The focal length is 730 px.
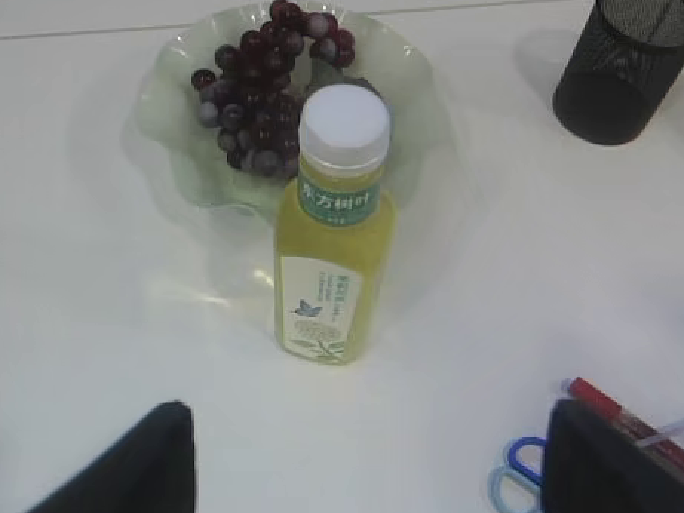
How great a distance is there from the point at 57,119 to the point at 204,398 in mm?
260

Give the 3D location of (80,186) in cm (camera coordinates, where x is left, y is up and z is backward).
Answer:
(19.0, 5.1, -53.8)

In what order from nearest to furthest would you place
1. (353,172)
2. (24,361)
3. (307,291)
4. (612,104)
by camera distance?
(353,172) < (307,291) < (24,361) < (612,104)

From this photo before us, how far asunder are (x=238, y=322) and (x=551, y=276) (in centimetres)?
22.5

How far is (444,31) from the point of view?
0.65m

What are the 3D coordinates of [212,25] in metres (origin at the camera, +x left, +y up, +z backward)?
(0.098, 0.176, -0.562)

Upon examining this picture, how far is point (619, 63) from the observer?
20.82 inches

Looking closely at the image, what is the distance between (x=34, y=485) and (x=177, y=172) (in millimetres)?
207

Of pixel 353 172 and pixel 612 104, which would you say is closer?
pixel 353 172

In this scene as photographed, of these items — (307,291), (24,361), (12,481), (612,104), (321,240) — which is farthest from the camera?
(612,104)

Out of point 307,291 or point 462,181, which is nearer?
point 307,291

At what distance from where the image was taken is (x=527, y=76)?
0.63 metres

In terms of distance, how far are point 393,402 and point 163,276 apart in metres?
0.18

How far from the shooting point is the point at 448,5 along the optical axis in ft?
2.21

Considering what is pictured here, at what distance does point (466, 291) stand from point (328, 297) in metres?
0.15

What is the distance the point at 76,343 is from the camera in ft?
1.55

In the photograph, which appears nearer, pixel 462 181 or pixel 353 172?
pixel 353 172

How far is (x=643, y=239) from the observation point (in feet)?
1.79

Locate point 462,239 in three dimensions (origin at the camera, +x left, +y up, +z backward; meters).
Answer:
(-0.089, 0.013, -0.536)

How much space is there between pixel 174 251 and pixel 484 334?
0.22m

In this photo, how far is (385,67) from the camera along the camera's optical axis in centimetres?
56.7

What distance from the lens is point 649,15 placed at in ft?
1.87

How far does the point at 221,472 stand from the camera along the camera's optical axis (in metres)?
0.43
